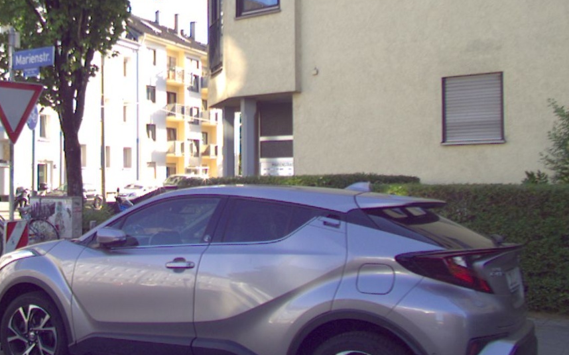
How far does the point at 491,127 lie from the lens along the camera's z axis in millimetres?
10792

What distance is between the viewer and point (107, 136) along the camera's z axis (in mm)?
42319

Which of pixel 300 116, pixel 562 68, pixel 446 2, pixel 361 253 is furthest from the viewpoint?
pixel 300 116

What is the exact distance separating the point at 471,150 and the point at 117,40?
30.2 ft

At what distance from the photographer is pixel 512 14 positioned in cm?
1065

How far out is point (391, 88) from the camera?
1146 centimetres

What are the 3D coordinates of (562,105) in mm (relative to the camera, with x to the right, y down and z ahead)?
(3792, -1004, 10341)

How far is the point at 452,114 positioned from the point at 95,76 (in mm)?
7976

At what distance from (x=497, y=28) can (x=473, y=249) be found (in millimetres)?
7354

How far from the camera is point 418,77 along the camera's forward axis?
1125cm

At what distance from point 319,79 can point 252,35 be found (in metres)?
1.54

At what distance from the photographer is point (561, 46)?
10.3 meters

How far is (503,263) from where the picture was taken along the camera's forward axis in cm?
407

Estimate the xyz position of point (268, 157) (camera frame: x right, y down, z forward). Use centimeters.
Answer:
(-42, -44, 1550)

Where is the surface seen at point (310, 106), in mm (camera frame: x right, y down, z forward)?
(410, -1236, 12193)

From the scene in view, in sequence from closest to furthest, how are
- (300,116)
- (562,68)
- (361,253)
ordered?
(361,253)
(562,68)
(300,116)

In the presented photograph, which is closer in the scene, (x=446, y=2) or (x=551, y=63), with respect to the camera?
(x=551, y=63)

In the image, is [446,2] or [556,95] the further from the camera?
[446,2]

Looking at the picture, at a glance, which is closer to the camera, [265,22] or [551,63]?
[551,63]

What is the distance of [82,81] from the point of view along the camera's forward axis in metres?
14.2

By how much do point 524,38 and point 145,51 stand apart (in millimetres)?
39476

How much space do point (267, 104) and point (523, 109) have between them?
6.14 meters

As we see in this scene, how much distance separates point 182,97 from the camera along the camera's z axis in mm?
52200
